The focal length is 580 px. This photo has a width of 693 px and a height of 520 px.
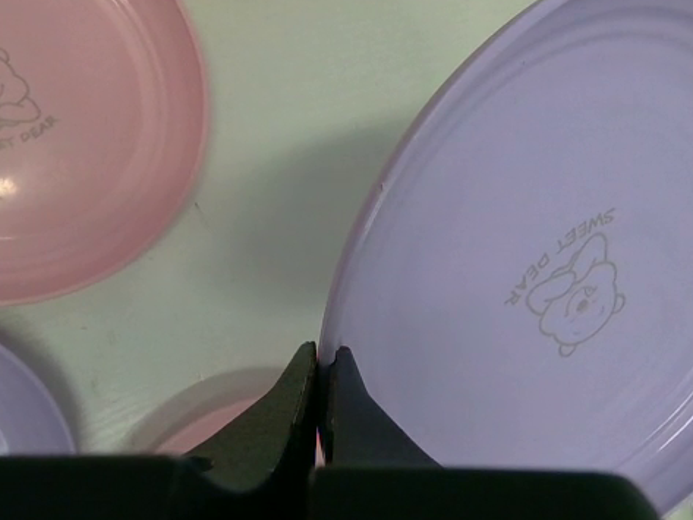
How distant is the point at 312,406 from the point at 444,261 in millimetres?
66

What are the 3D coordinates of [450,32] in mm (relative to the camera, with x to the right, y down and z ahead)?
(72, -157, 403)

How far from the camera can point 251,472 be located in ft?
0.229

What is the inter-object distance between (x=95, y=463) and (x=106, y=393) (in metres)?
0.301

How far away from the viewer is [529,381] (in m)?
0.190

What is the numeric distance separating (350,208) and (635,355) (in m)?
0.207

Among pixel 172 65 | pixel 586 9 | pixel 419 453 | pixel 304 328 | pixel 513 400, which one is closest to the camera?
pixel 419 453

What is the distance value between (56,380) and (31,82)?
14.9 centimetres

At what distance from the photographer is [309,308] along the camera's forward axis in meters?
0.361

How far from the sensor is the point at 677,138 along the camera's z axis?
6.80 inches

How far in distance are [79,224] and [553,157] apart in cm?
23.7

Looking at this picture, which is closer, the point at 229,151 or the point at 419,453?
the point at 419,453

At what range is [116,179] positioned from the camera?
30.2 cm

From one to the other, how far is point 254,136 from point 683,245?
0.232m

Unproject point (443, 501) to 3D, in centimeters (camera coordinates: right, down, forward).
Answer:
(0.5, 1.3, 3.1)

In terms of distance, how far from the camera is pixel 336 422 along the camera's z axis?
91mm

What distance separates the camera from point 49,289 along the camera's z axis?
28.0cm

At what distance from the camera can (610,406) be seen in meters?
0.208

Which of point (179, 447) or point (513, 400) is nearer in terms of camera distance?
point (513, 400)

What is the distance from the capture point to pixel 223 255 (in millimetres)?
333

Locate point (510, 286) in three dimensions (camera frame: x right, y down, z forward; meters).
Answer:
(0.049, 0.008, 0.172)

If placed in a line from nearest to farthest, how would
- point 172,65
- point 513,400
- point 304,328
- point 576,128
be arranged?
point 576,128
point 513,400
point 172,65
point 304,328
